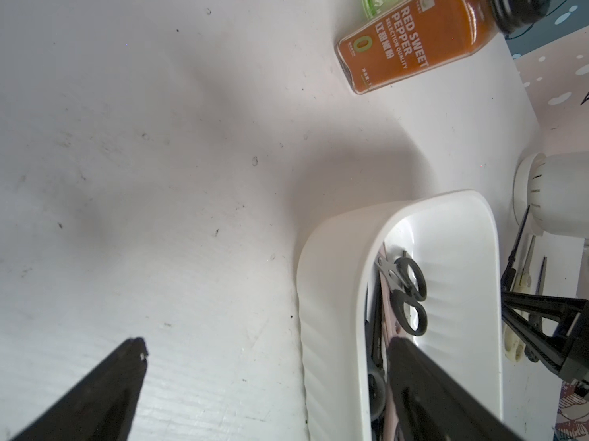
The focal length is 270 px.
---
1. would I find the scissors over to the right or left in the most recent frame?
Right.
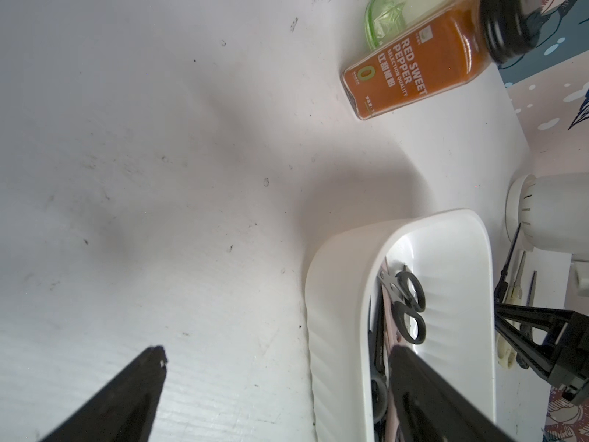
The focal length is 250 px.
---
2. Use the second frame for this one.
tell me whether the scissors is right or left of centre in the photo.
Right.
